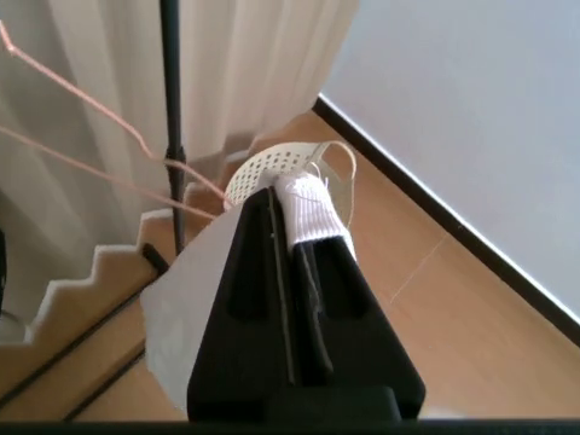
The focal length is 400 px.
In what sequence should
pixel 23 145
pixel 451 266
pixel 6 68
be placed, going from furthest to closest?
pixel 451 266 → pixel 23 145 → pixel 6 68

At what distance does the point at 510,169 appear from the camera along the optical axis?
1425mm

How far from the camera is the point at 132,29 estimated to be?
0.758 meters

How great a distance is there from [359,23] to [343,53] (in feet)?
0.466

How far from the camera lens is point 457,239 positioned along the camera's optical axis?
1729 mm

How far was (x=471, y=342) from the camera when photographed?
151.9 cm

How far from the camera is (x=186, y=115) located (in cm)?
110.7

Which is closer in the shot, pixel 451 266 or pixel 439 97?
pixel 439 97

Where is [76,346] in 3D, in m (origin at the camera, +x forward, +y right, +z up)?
(1.194, -0.677, -0.409)

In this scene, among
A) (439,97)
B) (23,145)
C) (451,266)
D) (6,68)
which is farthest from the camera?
(451,266)

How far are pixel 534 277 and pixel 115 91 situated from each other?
1.637 m

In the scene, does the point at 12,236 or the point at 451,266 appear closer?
the point at 12,236

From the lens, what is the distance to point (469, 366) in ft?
4.822

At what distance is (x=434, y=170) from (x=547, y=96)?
49.3 cm

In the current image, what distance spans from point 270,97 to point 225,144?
232mm

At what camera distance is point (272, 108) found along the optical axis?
59.66 inches

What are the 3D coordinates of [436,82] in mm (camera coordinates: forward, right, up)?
(1401, 497, 461)

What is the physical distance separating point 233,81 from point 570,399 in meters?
1.597

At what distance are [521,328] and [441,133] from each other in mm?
806

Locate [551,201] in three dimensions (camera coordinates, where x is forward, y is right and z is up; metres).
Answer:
(1.395, 0.864, 0.054)

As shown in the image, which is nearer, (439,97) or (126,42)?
(126,42)

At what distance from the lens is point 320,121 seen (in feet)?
6.112

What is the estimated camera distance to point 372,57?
1497 millimetres
